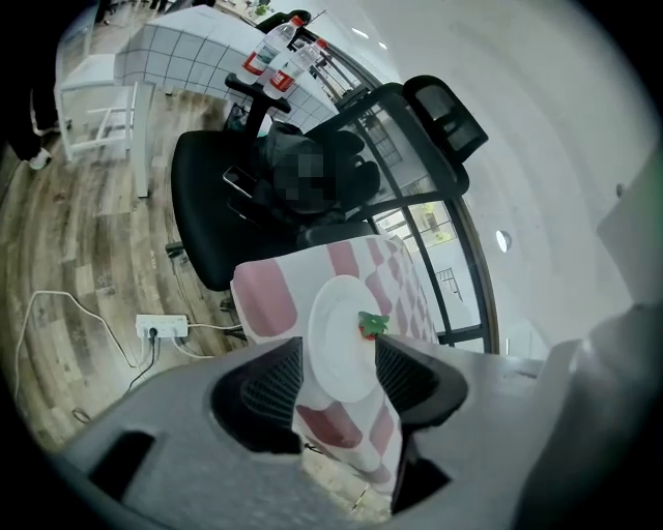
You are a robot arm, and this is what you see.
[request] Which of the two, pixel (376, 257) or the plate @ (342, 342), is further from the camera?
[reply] pixel (376, 257)
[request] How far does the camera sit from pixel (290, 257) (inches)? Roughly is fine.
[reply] 7 in
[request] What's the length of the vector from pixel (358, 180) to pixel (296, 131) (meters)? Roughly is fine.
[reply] 0.29 m
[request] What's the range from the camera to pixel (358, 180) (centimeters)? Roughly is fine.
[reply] 55 cm
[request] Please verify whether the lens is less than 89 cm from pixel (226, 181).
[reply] yes
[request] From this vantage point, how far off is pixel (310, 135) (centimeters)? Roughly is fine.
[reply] 55 cm
